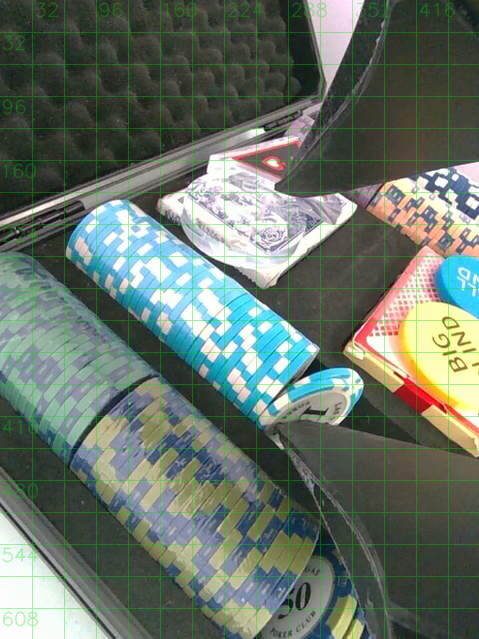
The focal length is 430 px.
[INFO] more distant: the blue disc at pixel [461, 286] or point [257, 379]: The blue disc at pixel [461, 286].
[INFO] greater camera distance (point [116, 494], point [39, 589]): Point [39, 589].
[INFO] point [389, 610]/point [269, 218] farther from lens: Point [269, 218].
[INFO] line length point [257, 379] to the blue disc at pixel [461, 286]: 12.1 cm.
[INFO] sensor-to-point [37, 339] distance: 13.2 cm.
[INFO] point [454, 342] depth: 17.8 cm.
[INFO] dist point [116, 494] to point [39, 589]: 6.2 cm.
